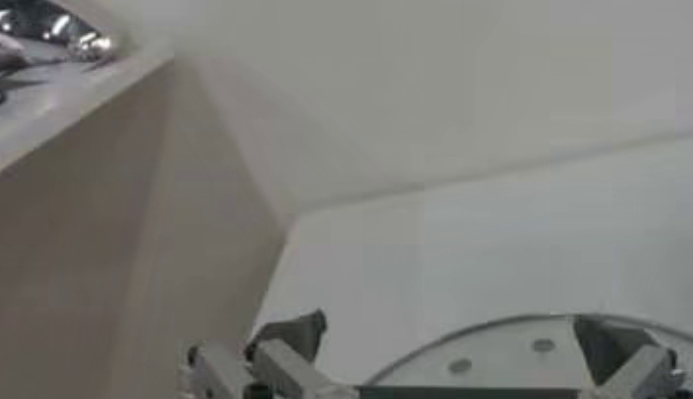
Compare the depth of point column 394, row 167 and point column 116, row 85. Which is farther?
point column 394, row 167
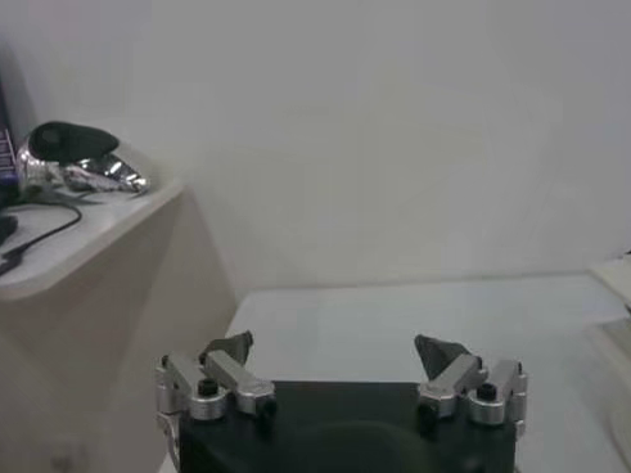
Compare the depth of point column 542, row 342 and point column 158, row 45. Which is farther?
point column 158, row 45
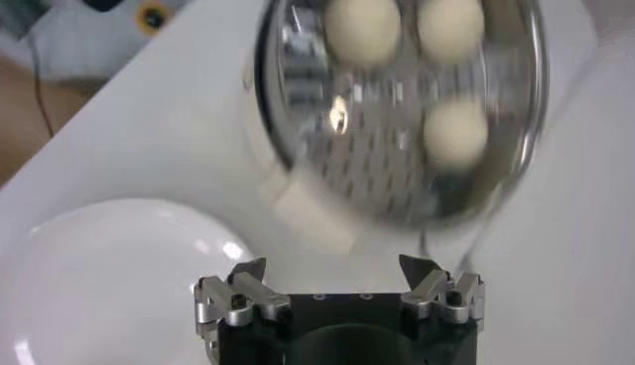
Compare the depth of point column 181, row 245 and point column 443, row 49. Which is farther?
point column 181, row 245
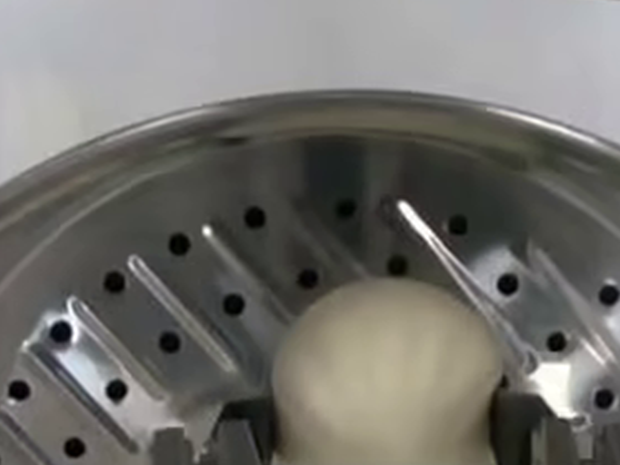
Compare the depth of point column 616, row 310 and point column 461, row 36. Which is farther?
point column 461, row 36
